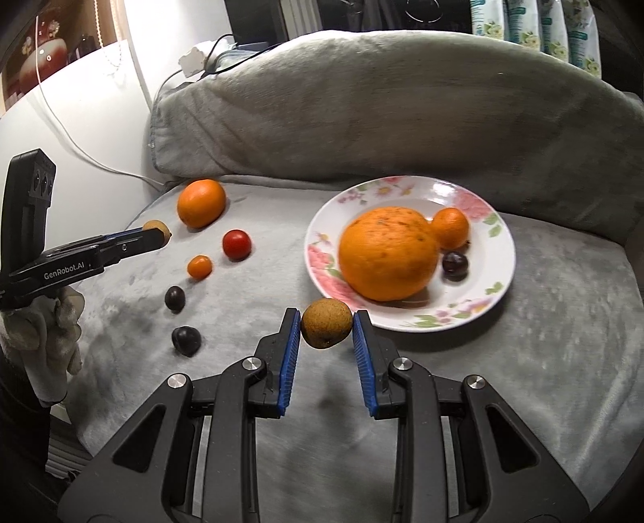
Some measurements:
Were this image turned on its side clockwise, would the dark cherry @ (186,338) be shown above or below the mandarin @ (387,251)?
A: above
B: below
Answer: A
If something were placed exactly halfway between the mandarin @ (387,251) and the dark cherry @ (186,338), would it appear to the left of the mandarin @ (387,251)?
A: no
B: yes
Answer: B
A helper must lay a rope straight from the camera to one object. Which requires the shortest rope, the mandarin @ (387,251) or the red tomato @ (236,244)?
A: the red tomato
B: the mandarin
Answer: B
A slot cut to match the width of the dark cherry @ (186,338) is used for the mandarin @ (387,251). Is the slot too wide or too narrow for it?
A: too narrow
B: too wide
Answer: A
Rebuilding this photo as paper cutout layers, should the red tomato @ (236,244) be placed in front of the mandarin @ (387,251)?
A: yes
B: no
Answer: B
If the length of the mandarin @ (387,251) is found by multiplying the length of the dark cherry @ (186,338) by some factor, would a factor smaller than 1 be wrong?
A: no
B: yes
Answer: B
